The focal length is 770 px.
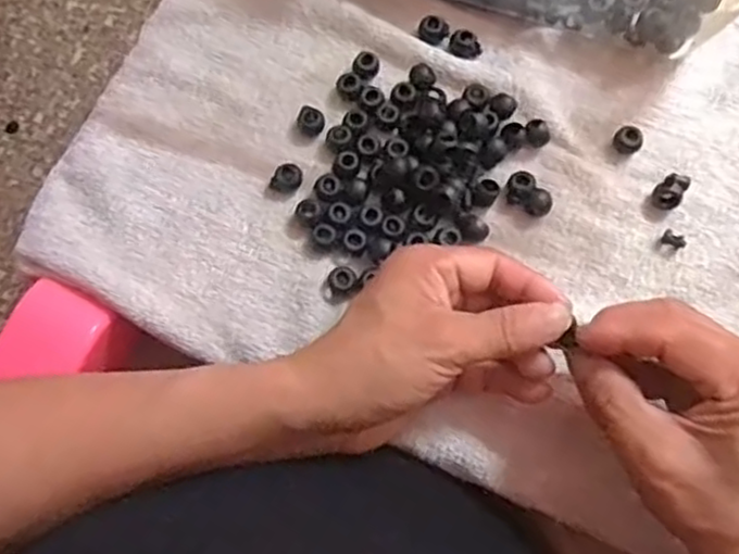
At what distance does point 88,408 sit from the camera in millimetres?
340

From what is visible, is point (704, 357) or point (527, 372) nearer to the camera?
point (704, 357)

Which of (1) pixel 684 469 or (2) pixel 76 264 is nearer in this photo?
(1) pixel 684 469

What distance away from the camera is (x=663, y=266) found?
1.412ft

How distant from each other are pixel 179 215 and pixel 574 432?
0.798 ft

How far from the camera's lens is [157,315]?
40.9 cm

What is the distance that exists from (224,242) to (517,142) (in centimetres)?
17.4

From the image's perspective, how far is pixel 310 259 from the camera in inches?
16.58

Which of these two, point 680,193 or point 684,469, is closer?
point 684,469

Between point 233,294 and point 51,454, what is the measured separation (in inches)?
4.94

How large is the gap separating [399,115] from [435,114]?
2.0 centimetres

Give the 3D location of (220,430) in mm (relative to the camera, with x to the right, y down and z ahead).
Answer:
(-66, 68, 339)

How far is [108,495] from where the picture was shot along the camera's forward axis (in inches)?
13.37

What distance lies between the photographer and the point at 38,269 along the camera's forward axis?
41.3cm

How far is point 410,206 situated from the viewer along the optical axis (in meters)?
0.420

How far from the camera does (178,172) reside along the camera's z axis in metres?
0.434

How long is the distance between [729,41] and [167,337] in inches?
14.41

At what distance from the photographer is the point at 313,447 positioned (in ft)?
1.178

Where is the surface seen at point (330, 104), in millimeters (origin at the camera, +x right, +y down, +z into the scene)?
(-22, -99, 441)

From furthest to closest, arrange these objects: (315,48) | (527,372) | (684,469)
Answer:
(315,48), (527,372), (684,469)

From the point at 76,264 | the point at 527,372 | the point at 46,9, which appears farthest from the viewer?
the point at 46,9

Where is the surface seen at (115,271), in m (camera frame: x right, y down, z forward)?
(-0.137, -0.003, 0.413)
